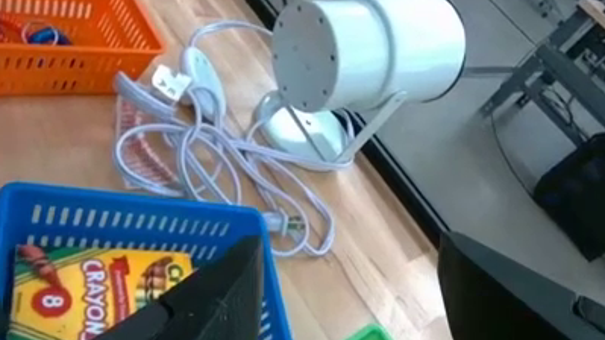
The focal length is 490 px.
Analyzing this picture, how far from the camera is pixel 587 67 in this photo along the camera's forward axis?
8.893ft

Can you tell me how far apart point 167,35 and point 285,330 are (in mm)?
342

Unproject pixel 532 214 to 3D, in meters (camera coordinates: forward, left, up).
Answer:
(2.535, -1.200, -0.233)

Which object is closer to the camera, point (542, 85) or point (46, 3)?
point (46, 3)

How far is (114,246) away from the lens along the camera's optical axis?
11.56 inches

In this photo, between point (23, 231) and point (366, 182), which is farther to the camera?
point (366, 182)

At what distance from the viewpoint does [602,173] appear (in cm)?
237.8

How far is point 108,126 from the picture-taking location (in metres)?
0.390

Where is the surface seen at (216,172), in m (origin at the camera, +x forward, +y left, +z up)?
(0.400, 0.069, -0.002)

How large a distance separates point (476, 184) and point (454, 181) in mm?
165

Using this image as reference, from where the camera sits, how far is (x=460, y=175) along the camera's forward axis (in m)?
2.430

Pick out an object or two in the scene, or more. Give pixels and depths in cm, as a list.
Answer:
- blue basket (135,236): 29.6 cm
- crayon box (61,293): 25.7 cm

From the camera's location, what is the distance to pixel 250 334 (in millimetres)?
92

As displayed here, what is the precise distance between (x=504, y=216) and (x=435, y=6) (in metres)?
2.159

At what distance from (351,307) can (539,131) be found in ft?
10.893

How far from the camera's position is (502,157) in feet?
9.218

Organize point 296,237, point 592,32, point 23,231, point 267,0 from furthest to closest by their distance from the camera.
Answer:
point 592,32 → point 267,0 → point 296,237 → point 23,231

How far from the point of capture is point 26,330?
0.238 m
